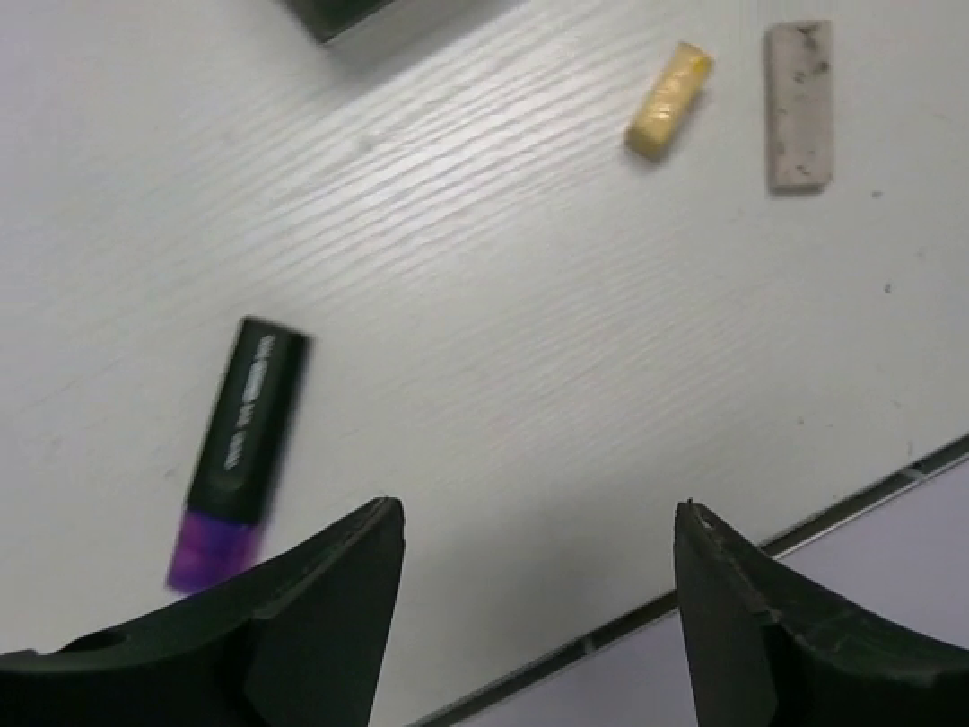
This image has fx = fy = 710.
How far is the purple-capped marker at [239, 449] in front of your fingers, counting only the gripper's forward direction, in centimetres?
7.2
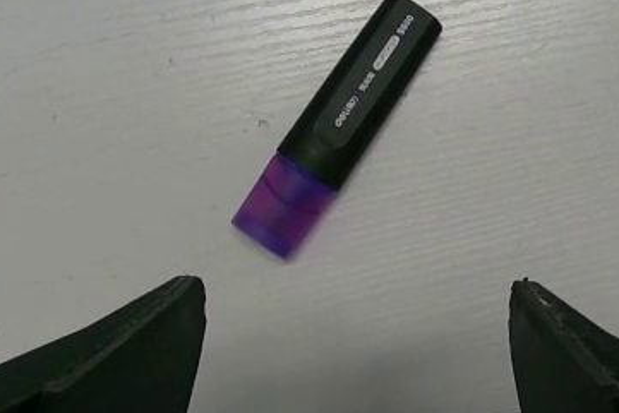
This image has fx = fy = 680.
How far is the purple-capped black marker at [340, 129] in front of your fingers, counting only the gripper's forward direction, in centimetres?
9.8
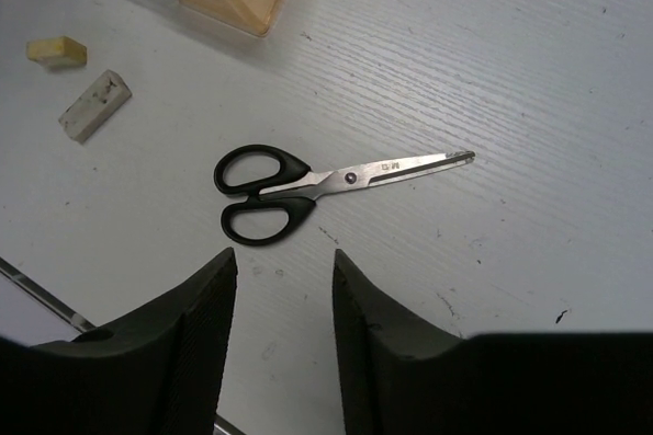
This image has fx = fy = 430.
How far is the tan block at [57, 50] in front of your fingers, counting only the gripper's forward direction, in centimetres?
18.8
